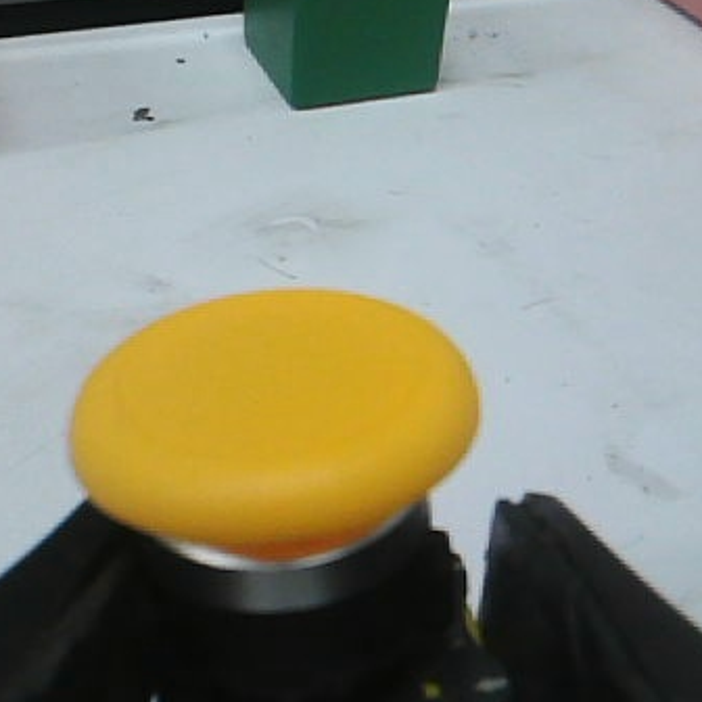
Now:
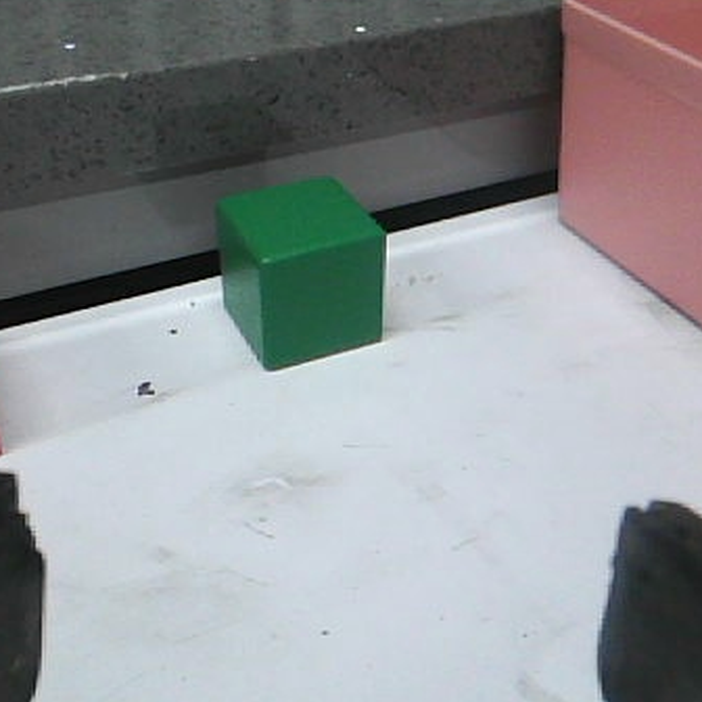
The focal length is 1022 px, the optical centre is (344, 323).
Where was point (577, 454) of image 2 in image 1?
[676, 222]
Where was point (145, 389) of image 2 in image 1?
[142, 115]
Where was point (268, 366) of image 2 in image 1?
[295, 104]
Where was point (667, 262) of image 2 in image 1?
out of view
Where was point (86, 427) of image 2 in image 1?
[67, 146]
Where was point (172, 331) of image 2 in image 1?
[179, 60]
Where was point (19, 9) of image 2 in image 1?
out of view
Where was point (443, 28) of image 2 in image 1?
out of view
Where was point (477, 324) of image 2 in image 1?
[551, 85]
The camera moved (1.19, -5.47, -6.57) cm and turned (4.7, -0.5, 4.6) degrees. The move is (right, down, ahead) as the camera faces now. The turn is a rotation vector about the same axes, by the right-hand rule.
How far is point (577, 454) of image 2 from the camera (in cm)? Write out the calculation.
Same point in image 1: (676, 222)
Lens distortion: small
Corrected for the turn = (676, 222) rotated by (-4.7, 0.5, -4.6) degrees = (678, 279)
Parallax in y = 279 - 454 = -175 px
Pixels from centre = 279 - 323 = -44 px
Depth = (focal length * move down - pixels from centre * move ahead) / parallax = (1022 * (-5.47) - (-44) * (-6.57)) / (-175) = (-5590.34 - 289.08) / (-175) = -5879.42 / (-175) = 33.6 cm
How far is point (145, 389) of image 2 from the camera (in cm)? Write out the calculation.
Same point in image 1: (142, 115)
Lens distortion: small
Corrected for the turn = (142, 115) rotated by (-4.7, 0.5, -4.6) degrees = (141, 217)
Parallax in y = 217 - 389 = -172 px
Pixels from centre = 217 - 323 = -106 px
Depth = (focal length * move down - pixels from centre * move ahead) / parallax = (1022 * (-5.47) - (-106) * (-6.57)) / (-172) = (-5590.34 - 696.42) / (-172) = -6286.76 / (-172) = 36.6 cm
